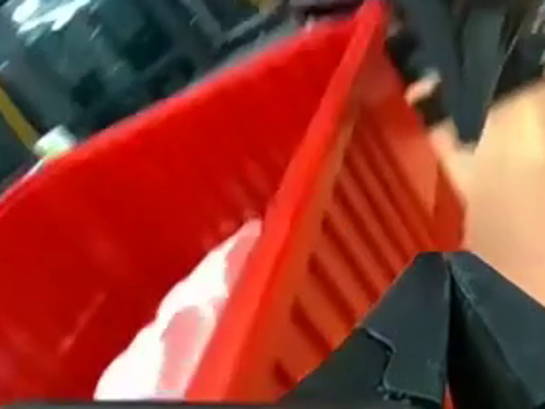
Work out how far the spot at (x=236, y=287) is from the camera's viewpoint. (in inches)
about 9 in
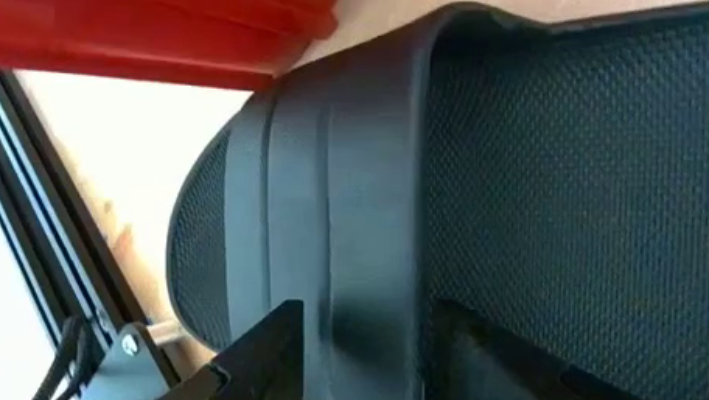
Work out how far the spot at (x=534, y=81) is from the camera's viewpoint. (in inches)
about 5 in
